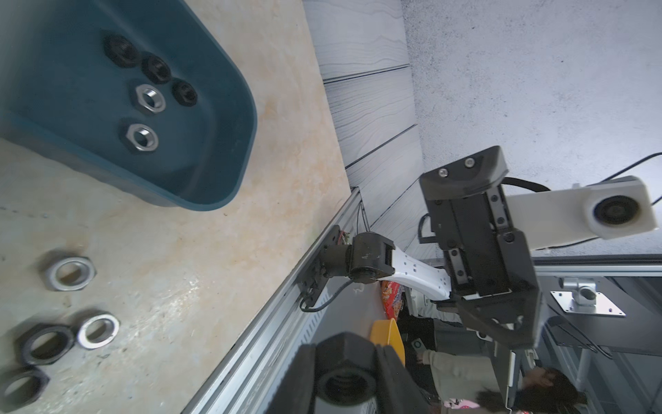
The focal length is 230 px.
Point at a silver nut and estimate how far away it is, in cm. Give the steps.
Location: (72, 272)
Endpoints: (69, 257), (72, 290)
Apparent span = √((72 - 69)² + (290 - 257)²) = 33 px
Actual span ≈ 2.3 cm
Distance from the camera = focal length · actual span / apparent span = 230 · 2.3 / 33 = 16.0 cm
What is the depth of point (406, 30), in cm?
55.6
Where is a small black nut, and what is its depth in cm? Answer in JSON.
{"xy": [184, 94], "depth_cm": 25.4}
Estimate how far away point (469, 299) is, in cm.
20.7
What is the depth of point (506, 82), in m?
0.541
